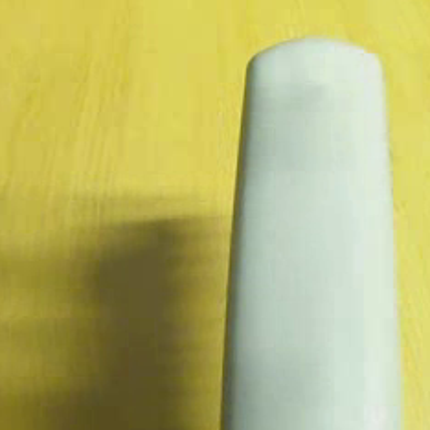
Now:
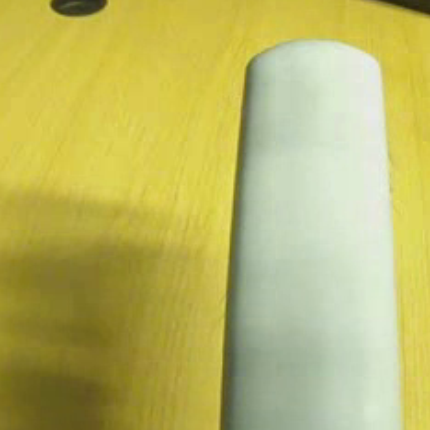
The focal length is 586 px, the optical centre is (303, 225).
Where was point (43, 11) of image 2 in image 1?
out of view
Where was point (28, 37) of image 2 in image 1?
out of view
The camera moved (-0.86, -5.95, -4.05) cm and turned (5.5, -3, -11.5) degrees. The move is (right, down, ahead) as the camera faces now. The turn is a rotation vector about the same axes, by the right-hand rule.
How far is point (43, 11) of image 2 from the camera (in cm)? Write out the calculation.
Same point in image 1: out of view, so can't triangulate
Depth ≈ 49.0 cm
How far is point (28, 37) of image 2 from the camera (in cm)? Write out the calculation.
Same point in image 1: out of view, so can't triangulate
Depth ≈ 46.1 cm
